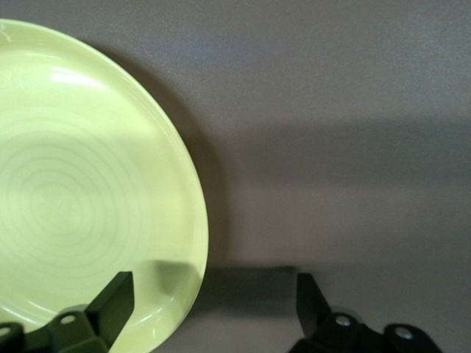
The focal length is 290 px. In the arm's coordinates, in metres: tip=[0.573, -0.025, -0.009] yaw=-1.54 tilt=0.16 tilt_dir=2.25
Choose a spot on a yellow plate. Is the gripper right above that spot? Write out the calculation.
Yellow plate: pixel (101, 200)
Spot straight below the gripper: (218, 281)
Gap right in the image: about -0.060 m
Gap up in the image: about 0.051 m
Image right, in the arm's axes = (cos(yaw), sin(yaw)) = (cos(-1.54), sin(-1.54)) = (0.031, -1.000)
Image up, in the arm's axes = (-sin(yaw), cos(yaw)) = (1.000, 0.031)
Move = gap right * image right + gap up * image up = -0.060 * (0.031, -1.000) + 0.051 * (1.000, 0.031) = (0.049, 0.062) m
Target = tip + move = (0.573, -0.025) + (0.049, 0.062) = (0.622, 0.037) m
Length of the move = sqrt(0.049^2 + 0.062^2) = 0.079 m
Lined up (within 0.02 m)? 0.079 >= 0.02, so no
